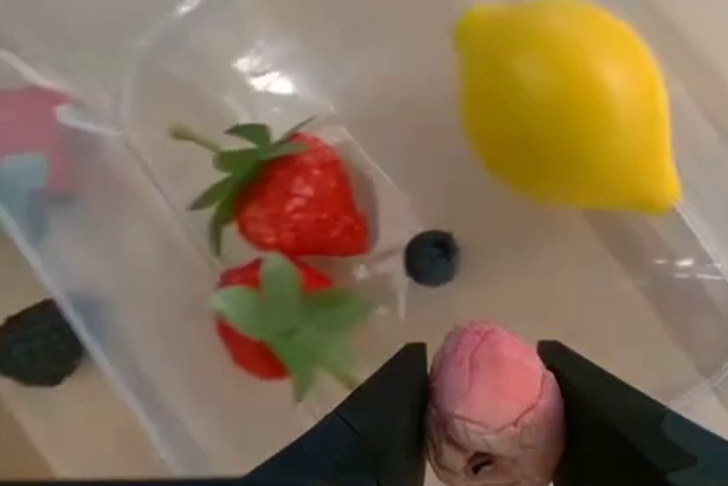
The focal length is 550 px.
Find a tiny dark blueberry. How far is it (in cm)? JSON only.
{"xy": [431, 258], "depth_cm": 14.6}
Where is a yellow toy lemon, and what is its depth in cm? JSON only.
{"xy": [572, 105], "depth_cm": 11.4}
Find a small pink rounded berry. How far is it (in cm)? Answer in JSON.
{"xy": [490, 409], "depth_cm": 8.2}
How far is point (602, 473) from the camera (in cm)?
7.2
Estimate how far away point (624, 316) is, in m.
0.154
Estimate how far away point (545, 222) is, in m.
0.155
